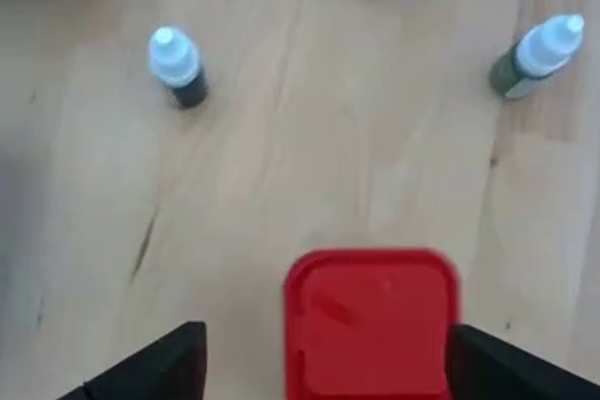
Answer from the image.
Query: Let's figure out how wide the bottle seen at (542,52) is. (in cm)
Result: 1.7 cm
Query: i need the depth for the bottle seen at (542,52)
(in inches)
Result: 7.4 in
